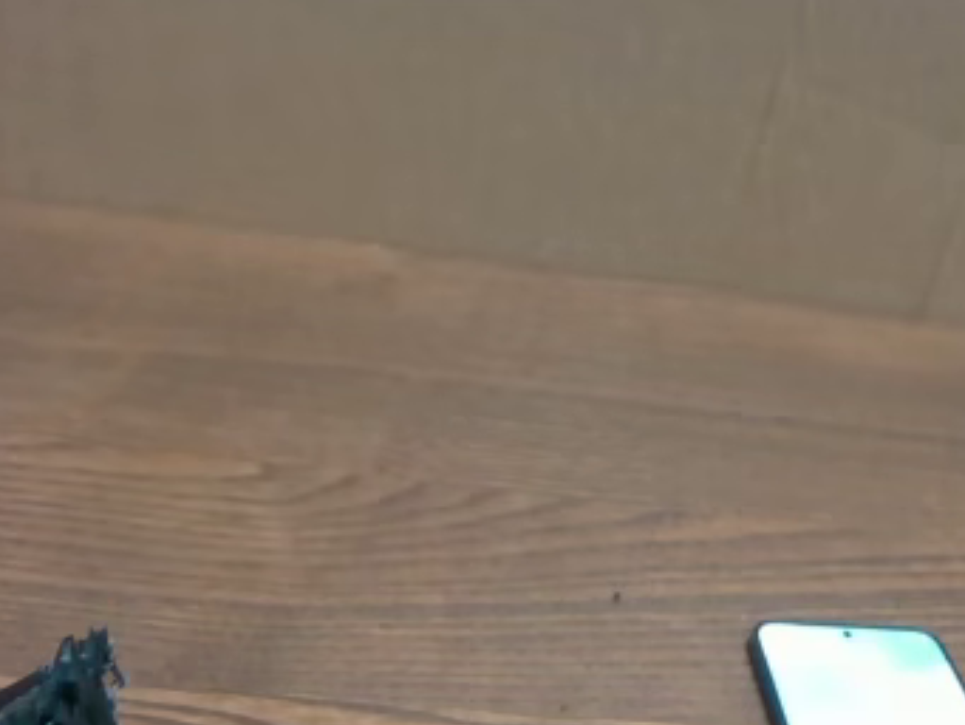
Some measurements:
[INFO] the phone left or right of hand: right
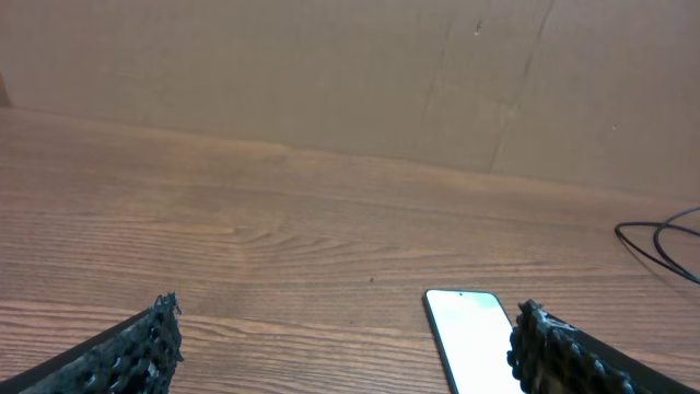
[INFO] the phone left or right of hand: right
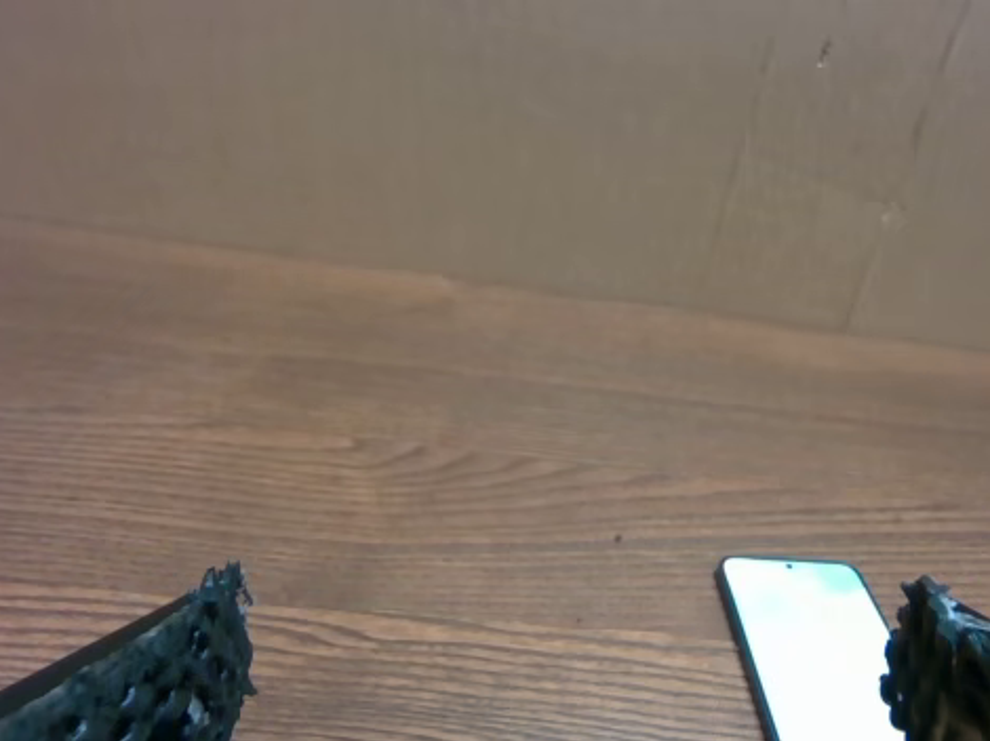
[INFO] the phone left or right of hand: right
